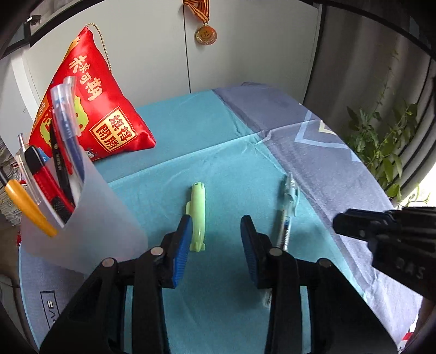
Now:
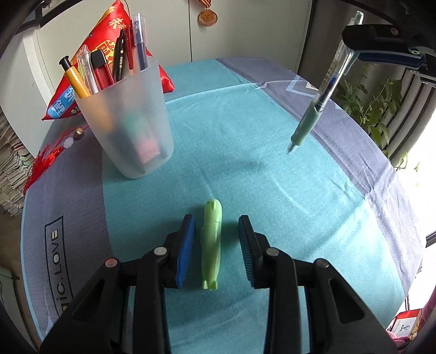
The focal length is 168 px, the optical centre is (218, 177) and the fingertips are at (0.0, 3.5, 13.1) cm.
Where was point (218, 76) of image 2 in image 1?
[213, 121]
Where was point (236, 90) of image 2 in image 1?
[231, 148]
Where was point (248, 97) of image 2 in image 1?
[244, 161]
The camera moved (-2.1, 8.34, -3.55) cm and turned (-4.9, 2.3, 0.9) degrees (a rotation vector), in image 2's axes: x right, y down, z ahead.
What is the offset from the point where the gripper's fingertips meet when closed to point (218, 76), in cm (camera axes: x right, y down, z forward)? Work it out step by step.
Match in image 1: (213, 121)
Lens distortion: too large to triangulate
Depth ~ 27.0 cm
Right of the camera ~ 0.0 cm
Down from the camera ~ -18.8 cm
From the fingertips = (right, down, depth) - fingertips = (0.0, -18.8, 27.0) - (0.0, 3.5, 13.1) = (0.0, -22.3, 13.9) cm
Is that point where the fingertips would close? no
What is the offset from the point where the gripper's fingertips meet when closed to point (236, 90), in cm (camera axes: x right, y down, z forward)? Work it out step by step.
Match in image 1: (231, 148)
Lens distortion: too large to triangulate
Depth ~ 23.6 cm
Right of the camera ~ 2.8 cm
Down from the camera ~ -13.7 cm
From the fingertips = (right, down, depth) - fingertips = (2.8, -13.7, 23.6) - (0.0, 3.5, 13.1) = (2.8, -17.2, 10.5) cm
Is that point where the fingertips would close? no
